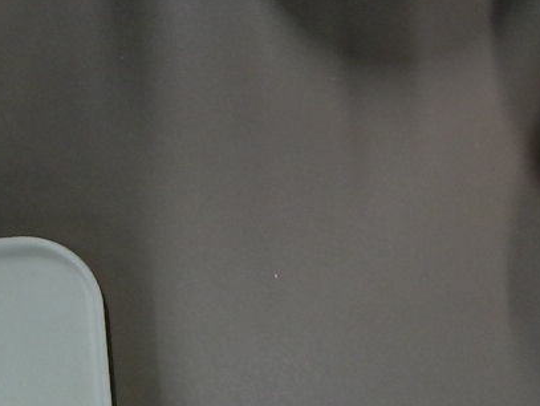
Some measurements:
| point-to-point distance the surface at 39,159–the surface at 442,256 (centimeters) | 20.0 |
| the surface at 524,292 distance to camera (centimeters) | 30.6 |
| the surface at 250,327 range from camera (centimeters) | 30.0 |
| lens-to-surface at 171,305 distance (centimeters) | 29.7 |
| depth of the surface at 508,125 (centimeters) | 29.9 |
